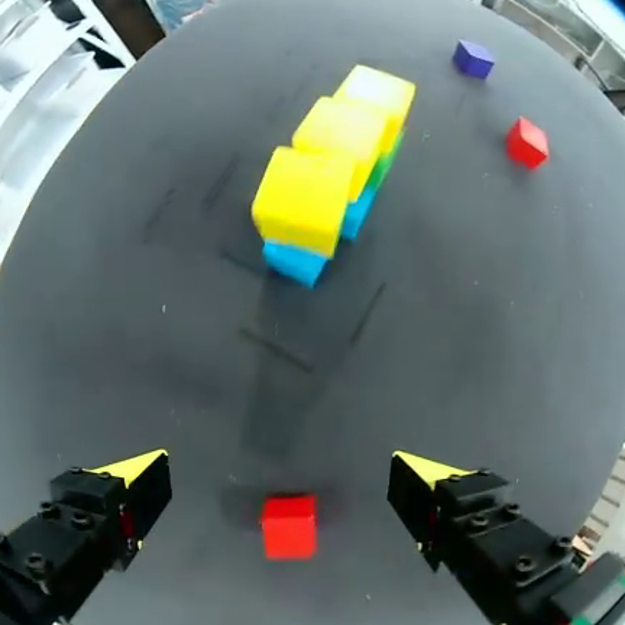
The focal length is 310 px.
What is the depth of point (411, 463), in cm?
8.9
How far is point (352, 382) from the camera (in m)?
0.18
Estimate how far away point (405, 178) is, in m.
0.18
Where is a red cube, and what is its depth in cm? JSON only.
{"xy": [288, 518], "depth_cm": 15.4}
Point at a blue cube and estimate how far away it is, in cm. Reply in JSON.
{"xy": [301, 265], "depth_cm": 16.1}
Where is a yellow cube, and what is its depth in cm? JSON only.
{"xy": [301, 197], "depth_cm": 9.4}
